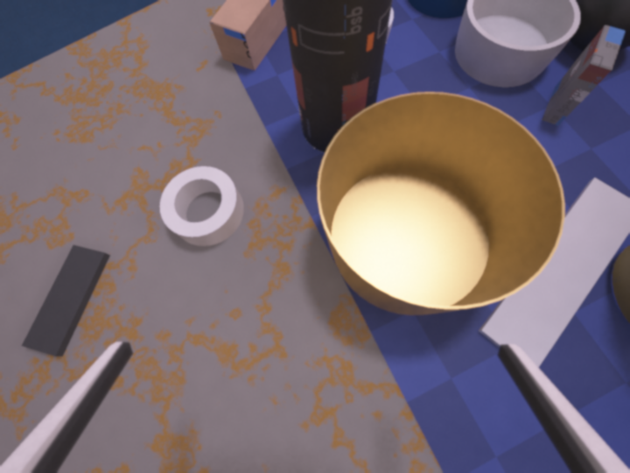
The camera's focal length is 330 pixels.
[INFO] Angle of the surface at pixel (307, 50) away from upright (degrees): 0
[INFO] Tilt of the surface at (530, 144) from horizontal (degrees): 86
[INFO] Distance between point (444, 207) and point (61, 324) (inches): 10
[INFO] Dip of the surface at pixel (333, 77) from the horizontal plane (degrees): 90
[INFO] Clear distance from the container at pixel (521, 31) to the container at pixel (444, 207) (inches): 3
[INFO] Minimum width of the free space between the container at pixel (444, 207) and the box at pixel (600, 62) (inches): 3
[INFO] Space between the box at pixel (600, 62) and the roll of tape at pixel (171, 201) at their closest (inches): 9
